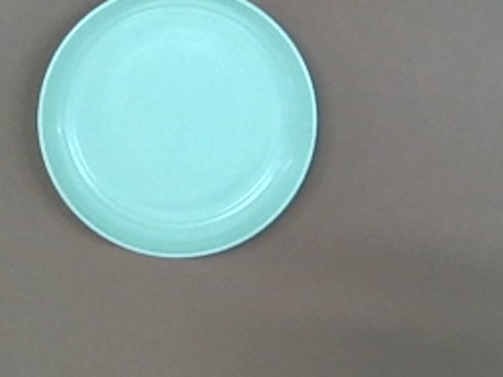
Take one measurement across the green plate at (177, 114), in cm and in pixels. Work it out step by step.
True size ≈ 19.9 cm
Opposite edges: (38, 119), (317, 119)
Size in the image = 317 - 38 = 279 px
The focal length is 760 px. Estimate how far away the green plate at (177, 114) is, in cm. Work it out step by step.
Depth = focal length · true size / size in the image = 760 · 19.9 / 279 = 54.2 cm
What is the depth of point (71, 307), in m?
0.58
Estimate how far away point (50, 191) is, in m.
0.57
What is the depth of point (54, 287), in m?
0.58
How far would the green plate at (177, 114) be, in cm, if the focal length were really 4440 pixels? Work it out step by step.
Depth = focal length · true size / size in the image = 4440 · 19.9 / 279 = 316.7 cm
